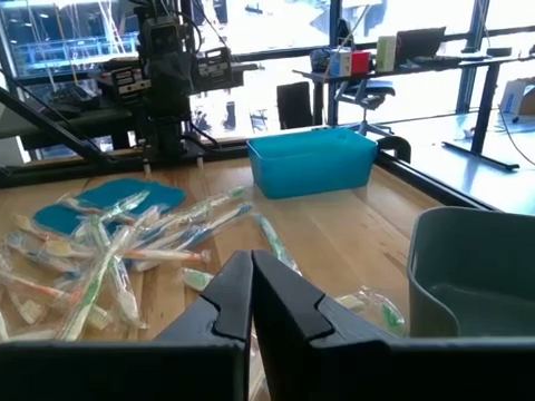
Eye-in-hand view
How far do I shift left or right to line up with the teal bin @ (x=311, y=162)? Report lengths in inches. right by 4.8
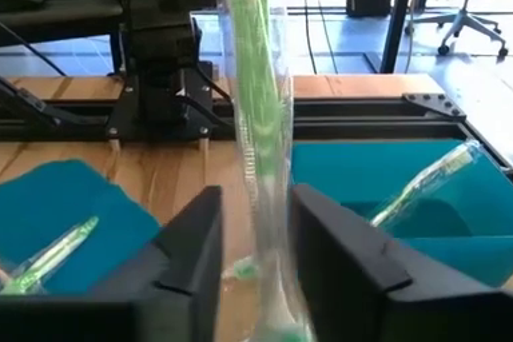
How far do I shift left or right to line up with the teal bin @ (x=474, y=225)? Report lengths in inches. right by 8.8
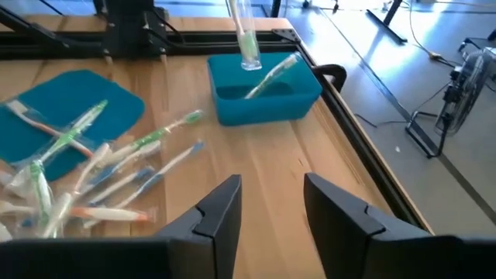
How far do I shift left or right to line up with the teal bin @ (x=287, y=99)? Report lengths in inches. right by 1.8
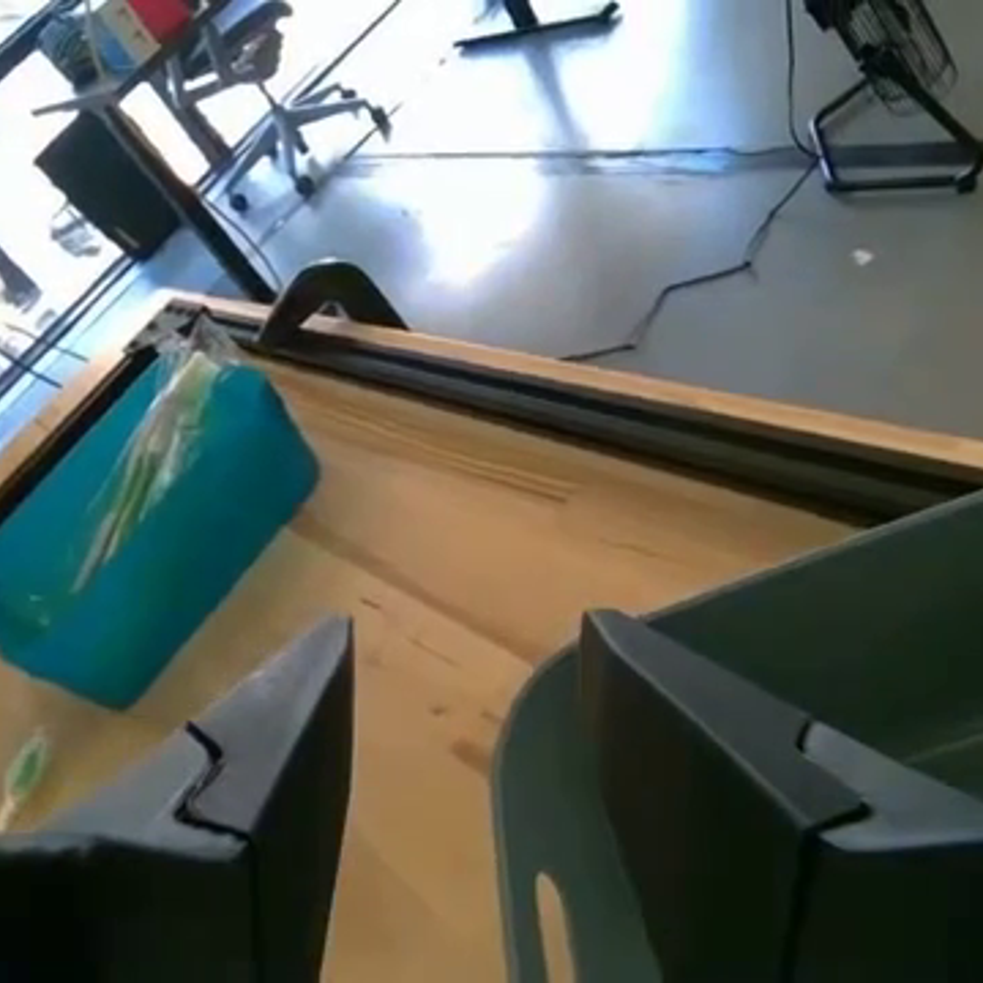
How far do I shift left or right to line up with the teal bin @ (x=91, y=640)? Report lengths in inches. left by 6.1
